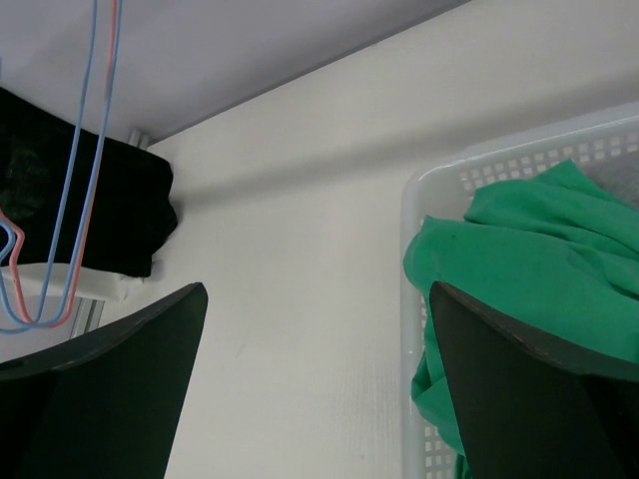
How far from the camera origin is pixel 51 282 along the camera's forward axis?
694mm

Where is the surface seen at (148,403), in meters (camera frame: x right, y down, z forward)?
(-0.045, 0.041, 0.101)

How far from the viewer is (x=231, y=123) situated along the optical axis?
2.518 feet

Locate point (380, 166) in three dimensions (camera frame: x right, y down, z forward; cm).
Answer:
(8.1, -10.6, 52.6)

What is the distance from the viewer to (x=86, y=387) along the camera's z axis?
0.07m

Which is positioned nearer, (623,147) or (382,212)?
(623,147)

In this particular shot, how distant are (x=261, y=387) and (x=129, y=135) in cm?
73.1

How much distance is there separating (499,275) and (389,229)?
260 millimetres

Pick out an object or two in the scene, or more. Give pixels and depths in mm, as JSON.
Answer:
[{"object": "green cloth", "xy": [539, 249], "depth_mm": 221}, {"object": "basket", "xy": [498, 160], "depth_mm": 336}]

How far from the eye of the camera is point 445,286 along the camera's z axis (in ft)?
0.45

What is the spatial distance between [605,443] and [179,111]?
36.56 inches

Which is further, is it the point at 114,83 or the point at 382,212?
the point at 114,83

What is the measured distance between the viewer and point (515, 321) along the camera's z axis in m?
0.10

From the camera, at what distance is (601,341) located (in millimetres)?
187

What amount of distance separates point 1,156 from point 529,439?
2.295 feet

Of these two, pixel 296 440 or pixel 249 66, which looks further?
pixel 249 66

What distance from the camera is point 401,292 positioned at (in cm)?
33.7

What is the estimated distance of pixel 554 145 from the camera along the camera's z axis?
1.026 ft
